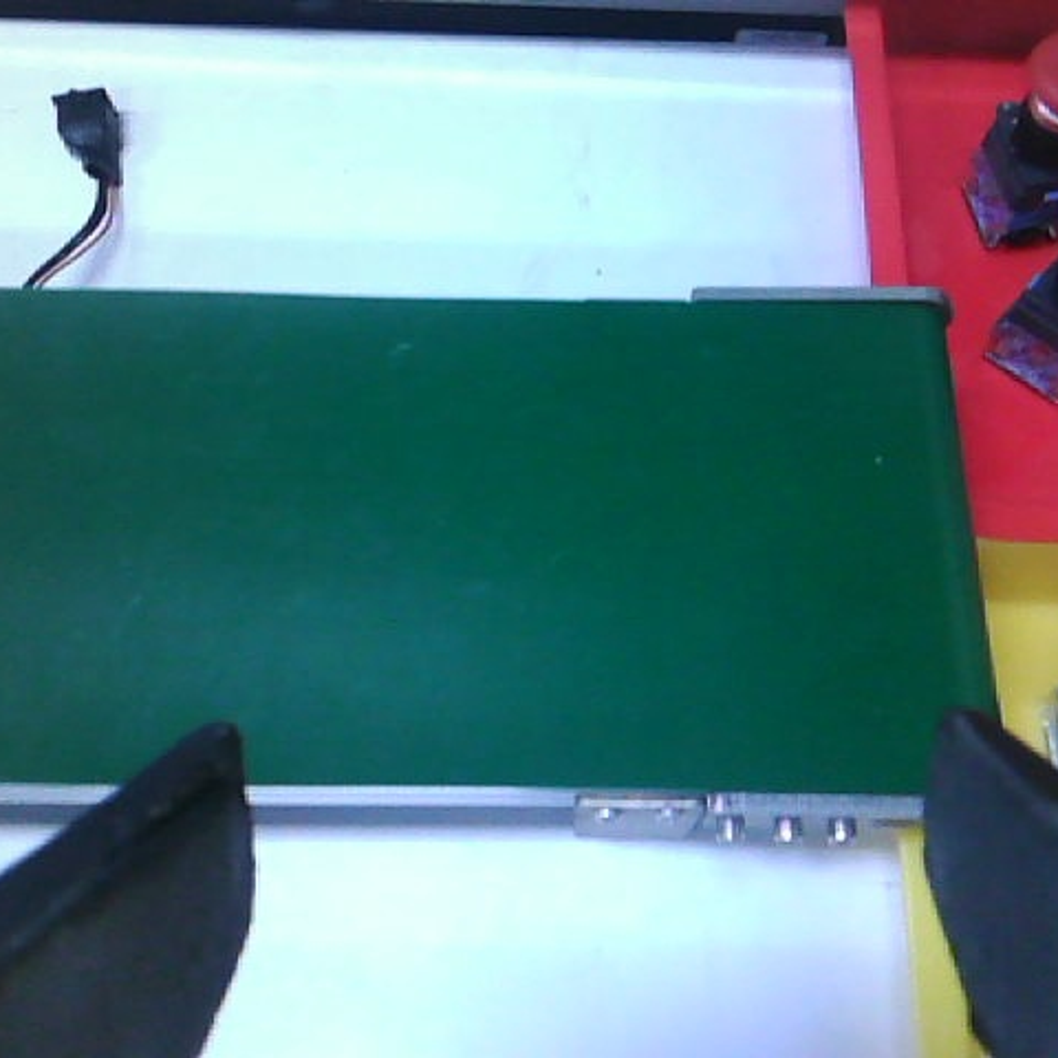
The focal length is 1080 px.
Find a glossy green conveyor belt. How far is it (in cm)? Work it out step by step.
Location: (598, 545)
Edge pixels: (437, 784), (441, 304)
Span in the image = √((441 − 437)² + (784 − 304)²) = 480 px
Physical span ≈ 14.0 cm
Distance = focal length × physical span / span in the image = 1080 × 14.0 / 480 = 31.5 cm
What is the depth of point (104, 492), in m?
0.301
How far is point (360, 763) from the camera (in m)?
0.275
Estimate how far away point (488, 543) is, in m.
0.298
